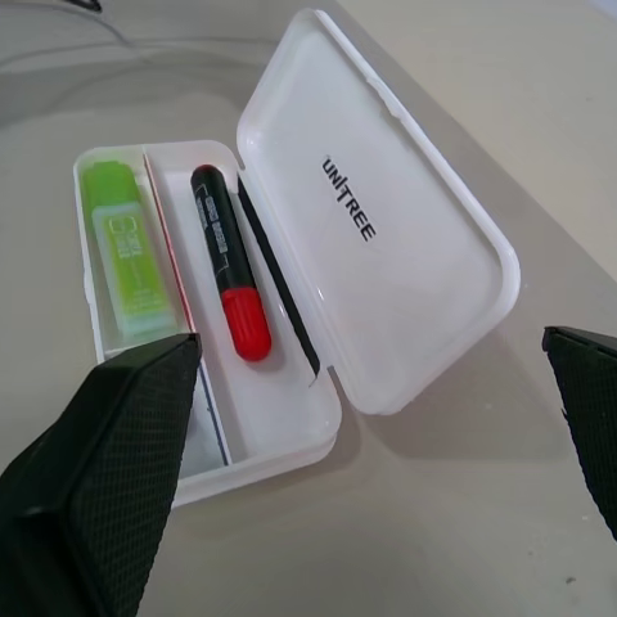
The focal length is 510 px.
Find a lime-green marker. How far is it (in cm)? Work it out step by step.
Location: (142, 305)
Edge pixels: (102, 257), (150, 243)
Apparent size = √((150 − 102)² + (257 − 243)²) = 50 px
Actual size ≈ 2.2 cm
Distance from the camera = focal length × actual size ÷ apparent size = 510 × 2.2 ÷ 50 = 22.4 cm
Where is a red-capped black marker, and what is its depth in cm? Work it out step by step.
Location: (242, 305)
Edge pixels: (213, 268), (247, 258)
Apparent size = √((247 − 213)² + (268 − 258)²) = 35 px
Actual size ≈ 1.7 cm
Distance from the camera = focal length × actual size ÷ apparent size = 510 × 1.7 ÷ 35 = 24.8 cm
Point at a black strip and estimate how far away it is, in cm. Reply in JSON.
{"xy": [247, 206], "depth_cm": 28.0}
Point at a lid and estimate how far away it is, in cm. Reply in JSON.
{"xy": [401, 270], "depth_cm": 18.1}
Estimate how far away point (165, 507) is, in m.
0.080
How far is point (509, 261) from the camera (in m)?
0.144
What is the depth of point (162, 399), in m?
0.080
